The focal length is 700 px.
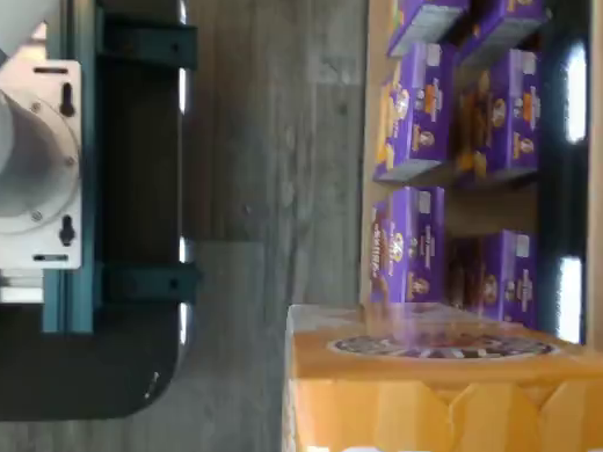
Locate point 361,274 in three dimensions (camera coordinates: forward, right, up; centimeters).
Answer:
(100.6, 8.7, -7.0)

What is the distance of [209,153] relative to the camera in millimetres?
1058

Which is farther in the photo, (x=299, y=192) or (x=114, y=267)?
(x=299, y=192)

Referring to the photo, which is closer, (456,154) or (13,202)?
(13,202)

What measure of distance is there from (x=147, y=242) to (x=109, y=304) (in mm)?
84

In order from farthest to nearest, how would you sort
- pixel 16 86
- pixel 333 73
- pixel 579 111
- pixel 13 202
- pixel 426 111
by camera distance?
pixel 333 73
pixel 426 111
pixel 16 86
pixel 13 202
pixel 579 111

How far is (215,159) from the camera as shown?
1058 mm

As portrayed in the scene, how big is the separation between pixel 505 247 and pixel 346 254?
0.303 meters

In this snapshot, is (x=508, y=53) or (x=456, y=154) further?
(x=456, y=154)

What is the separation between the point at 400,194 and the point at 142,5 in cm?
35.5

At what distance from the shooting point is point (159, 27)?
69.9 centimetres

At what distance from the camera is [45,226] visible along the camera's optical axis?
63.2 cm

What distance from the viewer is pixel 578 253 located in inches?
14.55

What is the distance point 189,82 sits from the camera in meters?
1.058

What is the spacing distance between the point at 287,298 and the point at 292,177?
0.184 meters

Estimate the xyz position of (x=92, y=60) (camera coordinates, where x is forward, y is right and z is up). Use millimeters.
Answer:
(657, -193, 152)

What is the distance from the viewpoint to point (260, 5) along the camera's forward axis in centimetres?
108.1

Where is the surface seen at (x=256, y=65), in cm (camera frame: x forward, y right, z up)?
(107.4, -6.8, 24.4)

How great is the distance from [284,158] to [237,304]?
23.3cm

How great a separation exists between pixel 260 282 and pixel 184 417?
0.228 meters

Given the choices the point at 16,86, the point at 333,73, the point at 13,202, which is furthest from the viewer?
the point at 333,73

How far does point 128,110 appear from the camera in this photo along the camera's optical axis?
72.6 centimetres

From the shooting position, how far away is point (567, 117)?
390 mm
